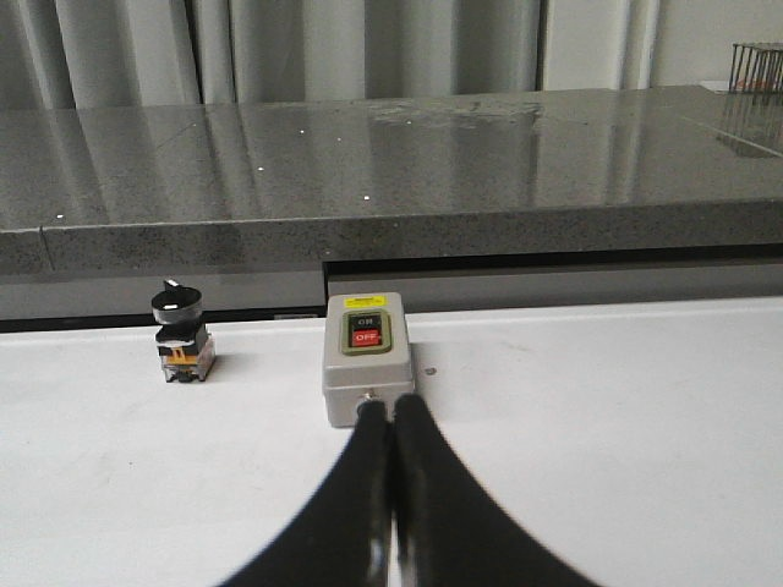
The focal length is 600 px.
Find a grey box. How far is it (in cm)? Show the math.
Location: (365, 371)
Edge pixels: (323, 363), (411, 353)
Span in the image = √((411 - 323)² + (363 - 353)²) = 89 px
Physical span ≈ 5.7 cm
Distance from the camera = focal length × physical span / span in the image = 600 × 5.7 / 89 = 38.4 cm
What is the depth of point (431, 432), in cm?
9.7
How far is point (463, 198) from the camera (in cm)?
52.3
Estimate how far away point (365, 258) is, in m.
0.51
